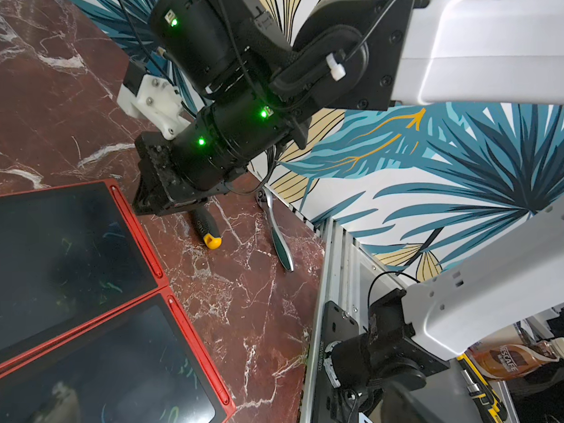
depth to the surface at (x=14, y=35) (m)	0.363
the surface at (x=480, y=375) to the surface at (x=85, y=178) depth separation (m)	0.384
the surface at (x=416, y=50) depth value (m)	0.201
the surface at (x=206, y=179) range from camera (m)	0.271
the surface at (x=262, y=175) depth estimate (m)	0.666
dist the surface at (x=206, y=179) to the surface at (x=480, y=375) (m)	0.740
the surface at (x=302, y=374) depth estimate (m)	0.411
